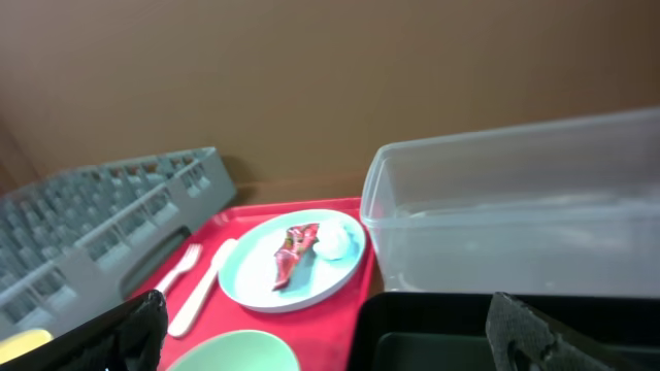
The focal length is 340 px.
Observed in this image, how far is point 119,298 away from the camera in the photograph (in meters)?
0.424

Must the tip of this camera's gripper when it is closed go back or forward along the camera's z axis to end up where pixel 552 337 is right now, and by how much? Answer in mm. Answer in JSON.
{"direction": "back", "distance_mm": 26}

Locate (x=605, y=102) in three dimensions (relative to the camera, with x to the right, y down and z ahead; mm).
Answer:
(415, -122, 492)

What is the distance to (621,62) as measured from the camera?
46.7cm

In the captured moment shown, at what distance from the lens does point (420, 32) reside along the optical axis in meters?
0.510

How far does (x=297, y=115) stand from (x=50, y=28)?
21.43 inches

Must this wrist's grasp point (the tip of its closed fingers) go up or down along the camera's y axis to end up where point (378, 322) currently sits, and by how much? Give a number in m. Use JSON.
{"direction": "down", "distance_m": 0.085}

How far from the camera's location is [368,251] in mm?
394

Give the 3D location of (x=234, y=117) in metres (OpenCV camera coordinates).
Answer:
(-0.182, -0.131, 0.660)

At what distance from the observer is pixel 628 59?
1.518ft

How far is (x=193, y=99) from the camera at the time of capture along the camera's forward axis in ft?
2.177

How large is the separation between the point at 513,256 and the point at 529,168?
0.182 meters

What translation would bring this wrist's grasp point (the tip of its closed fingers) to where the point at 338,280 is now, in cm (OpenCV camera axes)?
(1.3, 6.5, 25.2)

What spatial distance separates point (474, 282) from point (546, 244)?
0.212 feet

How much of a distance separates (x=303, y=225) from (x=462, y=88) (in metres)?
0.332

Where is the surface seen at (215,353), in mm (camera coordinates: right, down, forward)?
(-94, 143, 279)

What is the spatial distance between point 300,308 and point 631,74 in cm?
55.4

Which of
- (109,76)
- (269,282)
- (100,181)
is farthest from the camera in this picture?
(100,181)

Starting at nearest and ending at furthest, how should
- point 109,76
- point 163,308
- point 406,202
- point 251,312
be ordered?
point 163,308
point 251,312
point 406,202
point 109,76

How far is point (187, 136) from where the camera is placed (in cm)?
70.9

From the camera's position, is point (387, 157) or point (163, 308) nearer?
point (163, 308)

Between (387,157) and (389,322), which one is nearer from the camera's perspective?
(389,322)

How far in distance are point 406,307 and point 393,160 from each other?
0.636 ft

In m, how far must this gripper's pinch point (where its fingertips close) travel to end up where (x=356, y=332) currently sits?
0.191

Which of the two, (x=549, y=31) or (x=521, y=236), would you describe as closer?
(x=521, y=236)

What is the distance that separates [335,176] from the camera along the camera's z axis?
642mm

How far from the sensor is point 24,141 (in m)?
0.848
